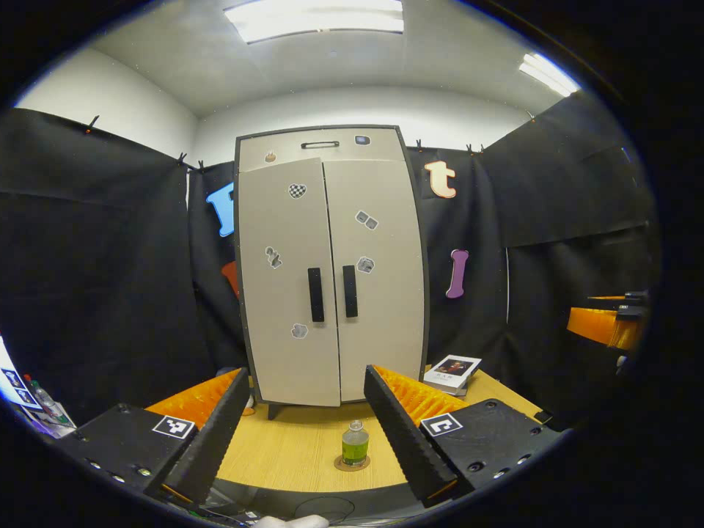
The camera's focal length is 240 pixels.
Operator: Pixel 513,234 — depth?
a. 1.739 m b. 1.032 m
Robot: b
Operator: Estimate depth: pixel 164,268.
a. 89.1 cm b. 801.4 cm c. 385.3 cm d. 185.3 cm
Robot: a
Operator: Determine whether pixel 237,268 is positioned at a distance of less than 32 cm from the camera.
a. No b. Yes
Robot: a
